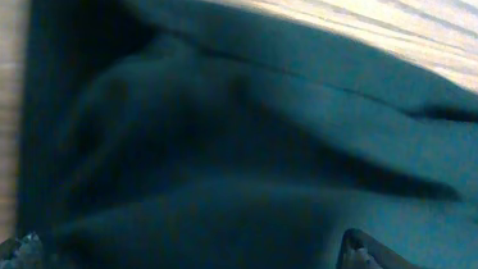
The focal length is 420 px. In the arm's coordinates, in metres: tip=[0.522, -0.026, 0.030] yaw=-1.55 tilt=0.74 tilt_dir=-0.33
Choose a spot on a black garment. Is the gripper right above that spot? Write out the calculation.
Black garment: pixel (235, 136)
Spot straight below the gripper: (145, 239)
Gap right in the image ~ 0.031 m
Gap up in the image ~ 0.034 m
Image right, in the arm's axes = (cos(yaw), sin(yaw)) = (cos(-1.55), sin(-1.55)) = (0.021, -1.000)
Image up, in the arm's axes = (-sin(yaw), cos(yaw)) = (1.000, 0.021)
Move = gap right * image right + gap up * image up = 0.031 * (0.021, -1.000) + 0.034 * (1.000, 0.021) = (0.035, -0.030) m
Goal = tip + move = (0.522, -0.026) + (0.035, -0.030) = (0.557, -0.056) m
Distance to move = sqrt(0.035**2 + (-0.030)**2) = 0.046 m
Lined up (within 0.02 m)? 0.046 >= 0.02, so no
